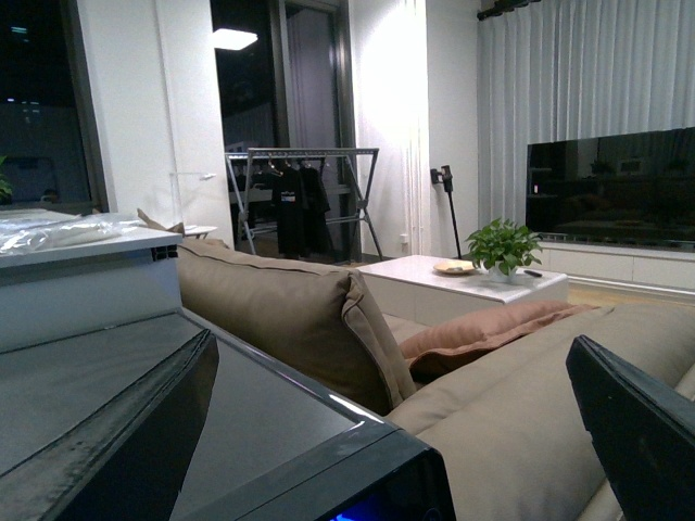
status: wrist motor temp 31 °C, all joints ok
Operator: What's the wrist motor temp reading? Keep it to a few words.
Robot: 31 °C
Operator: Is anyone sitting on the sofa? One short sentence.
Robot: No, the sofa is unoccupied.
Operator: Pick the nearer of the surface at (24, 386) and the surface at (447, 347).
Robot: the surface at (24, 386)
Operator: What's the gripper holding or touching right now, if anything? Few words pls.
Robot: Nothing, it's empty.
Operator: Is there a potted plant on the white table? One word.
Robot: Yes
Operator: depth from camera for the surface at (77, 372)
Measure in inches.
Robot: approx. 18.5 in
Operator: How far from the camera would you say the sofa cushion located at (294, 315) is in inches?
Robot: approx. 27.9 in
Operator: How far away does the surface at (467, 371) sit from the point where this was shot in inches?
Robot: approx. 27.1 in
